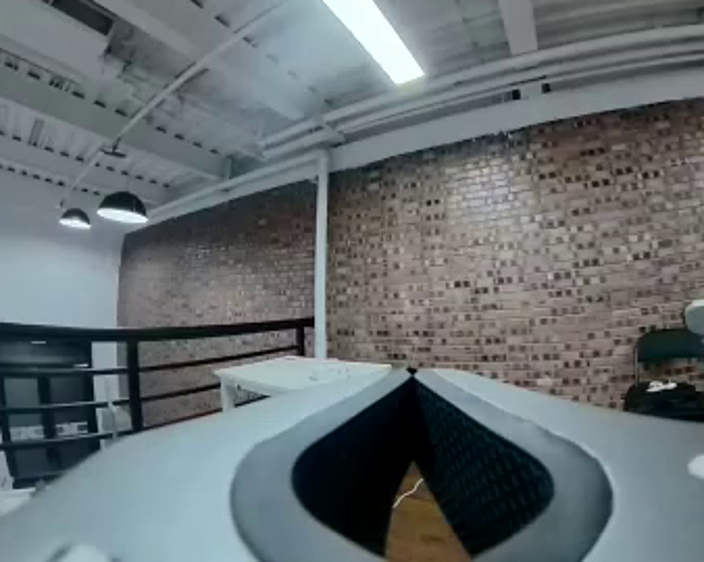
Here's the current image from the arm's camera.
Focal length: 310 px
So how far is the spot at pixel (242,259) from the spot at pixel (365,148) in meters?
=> 1.93 metres
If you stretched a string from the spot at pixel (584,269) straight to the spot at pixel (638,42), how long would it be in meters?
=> 1.63 metres
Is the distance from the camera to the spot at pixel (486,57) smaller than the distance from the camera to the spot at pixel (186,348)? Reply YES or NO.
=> YES
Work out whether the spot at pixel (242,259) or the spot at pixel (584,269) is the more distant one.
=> The spot at pixel (242,259)
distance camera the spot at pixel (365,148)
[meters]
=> 2.80 metres
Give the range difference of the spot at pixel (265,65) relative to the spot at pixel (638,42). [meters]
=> 0.96 metres
